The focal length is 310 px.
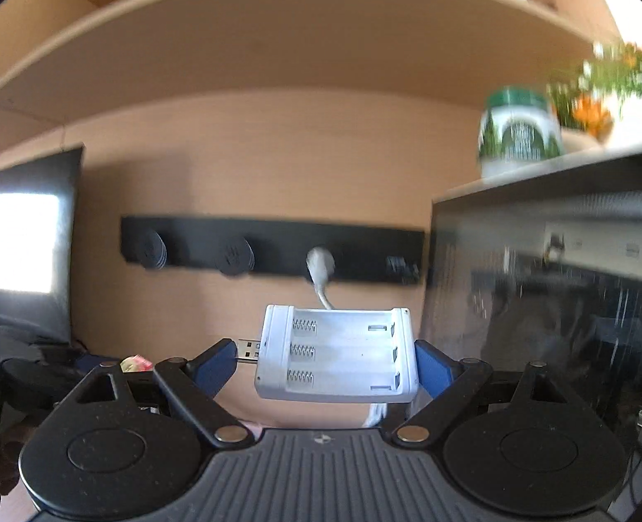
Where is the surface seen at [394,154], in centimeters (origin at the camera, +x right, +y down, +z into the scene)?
(10.8, -15.8, 42.6)

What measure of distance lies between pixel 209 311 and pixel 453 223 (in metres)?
0.388

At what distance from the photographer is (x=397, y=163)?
0.427 meters

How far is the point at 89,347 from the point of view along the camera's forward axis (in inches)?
20.05

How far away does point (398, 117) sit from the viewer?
0.421 m

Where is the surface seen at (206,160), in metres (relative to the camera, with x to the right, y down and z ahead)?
(-0.182, -0.160, 0.449)

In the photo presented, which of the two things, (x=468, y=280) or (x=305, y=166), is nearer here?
(x=468, y=280)

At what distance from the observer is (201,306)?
1.569 feet

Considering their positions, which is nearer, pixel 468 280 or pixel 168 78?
pixel 468 280

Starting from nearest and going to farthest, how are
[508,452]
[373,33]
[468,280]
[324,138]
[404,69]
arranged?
[508,452] → [468,280] → [373,33] → [404,69] → [324,138]

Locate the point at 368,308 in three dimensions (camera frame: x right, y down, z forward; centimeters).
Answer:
(7.2, 7.1, 45.6)

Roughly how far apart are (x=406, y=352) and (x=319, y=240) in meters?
0.327

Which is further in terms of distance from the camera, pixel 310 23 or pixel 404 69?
pixel 404 69

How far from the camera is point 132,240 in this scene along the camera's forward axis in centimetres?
46.5

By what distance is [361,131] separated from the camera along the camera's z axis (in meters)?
0.427

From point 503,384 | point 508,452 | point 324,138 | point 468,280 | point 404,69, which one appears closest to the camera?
point 508,452

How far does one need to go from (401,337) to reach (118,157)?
584 millimetres

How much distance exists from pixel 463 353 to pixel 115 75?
60.6 centimetres

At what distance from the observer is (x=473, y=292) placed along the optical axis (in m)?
0.244

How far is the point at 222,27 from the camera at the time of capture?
28.3cm

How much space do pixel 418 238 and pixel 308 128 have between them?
0.230m

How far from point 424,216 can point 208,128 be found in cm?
36.6

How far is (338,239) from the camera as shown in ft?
1.416
